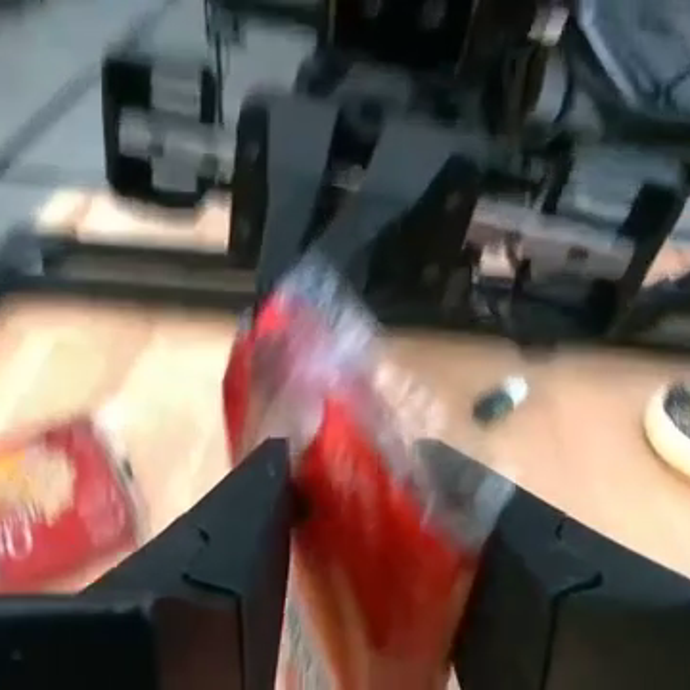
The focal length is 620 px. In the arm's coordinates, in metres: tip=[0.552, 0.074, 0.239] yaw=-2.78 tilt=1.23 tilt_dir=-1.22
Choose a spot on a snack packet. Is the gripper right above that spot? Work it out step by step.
Snack packet: at (397, 514)
Going straight down, the gripper lands at: (348, 460)
Offset right in the picture ≈ 0.004 m
Offset up in the picture ≈ -0.024 m
Picture right, in the arm's axes = (cos(yaw), sin(yaw)) = (cos(-2.78), sin(-2.78)) = (-0.935, -0.354)
Picture up, in the arm's axes = (-sin(yaw), cos(yaw)) = (0.354, -0.935)
Move = offset right · picture right + offset up · picture up = 0.004 · (-0.935, -0.354) + (-0.024) · (0.354, -0.935) = (-0.012, 0.021) m
New position = tip + move = (0.552, 0.074) + (-0.012, 0.021) = (0.540, 0.095) m
Distance to move = √((-0.012)² + 0.021²) = 0.024 m
Lined up (within 0.02 m)? 0.024 ≥ 0.02, so no
